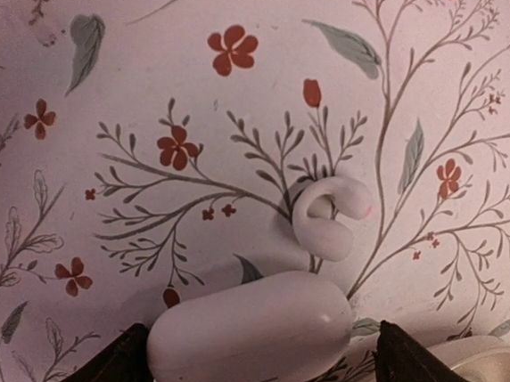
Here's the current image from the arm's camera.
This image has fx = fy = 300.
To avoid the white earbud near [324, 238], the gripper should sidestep left.
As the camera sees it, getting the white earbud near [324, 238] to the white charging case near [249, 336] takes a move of 0.9 inches left, 1.0 inches down and 0.6 inches back.
